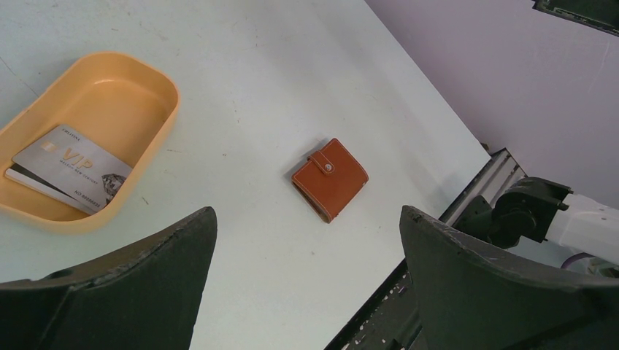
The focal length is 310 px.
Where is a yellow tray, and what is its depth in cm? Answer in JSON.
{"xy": [112, 98], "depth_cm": 35.0}
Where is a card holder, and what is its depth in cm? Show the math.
Position in the image: (329, 180)
Edge pixels: (309, 156), (349, 201)
Size in pixels = sqrt((349 - 309)^2 + (201 - 156)^2) = 60 px
Actual size ≈ 8.1 cm
Distance from the camera = focal length * actual size / size in pixels = 310 * 8.1 / 60 = 41.9 cm
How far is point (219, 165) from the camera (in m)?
0.377
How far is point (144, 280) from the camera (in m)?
0.084
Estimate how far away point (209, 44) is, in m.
0.455
